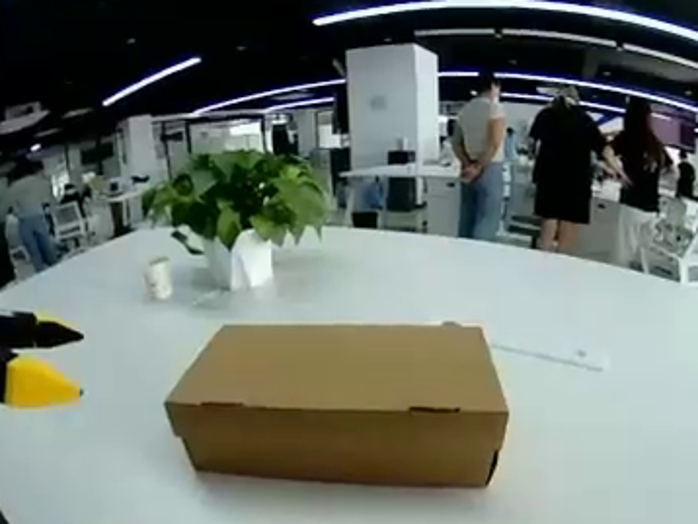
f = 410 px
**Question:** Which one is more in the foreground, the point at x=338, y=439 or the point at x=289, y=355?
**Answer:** point at x=338, y=439

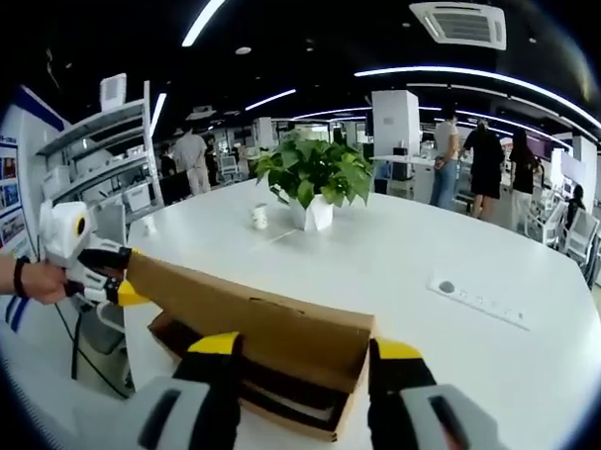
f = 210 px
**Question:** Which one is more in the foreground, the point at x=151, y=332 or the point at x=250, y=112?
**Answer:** point at x=151, y=332

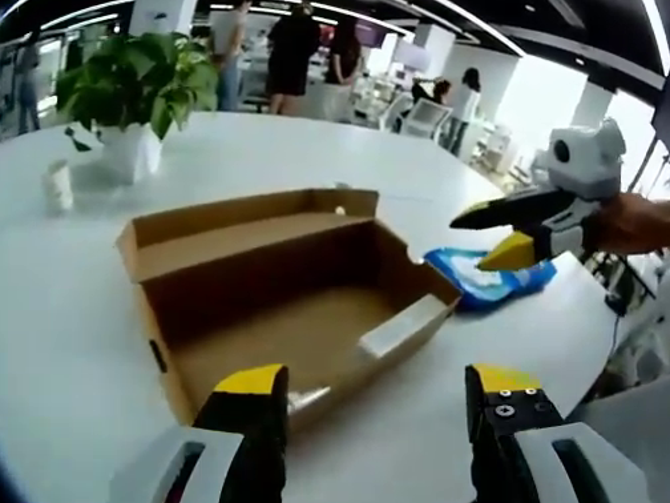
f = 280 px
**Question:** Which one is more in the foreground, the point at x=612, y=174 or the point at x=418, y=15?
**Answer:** point at x=612, y=174

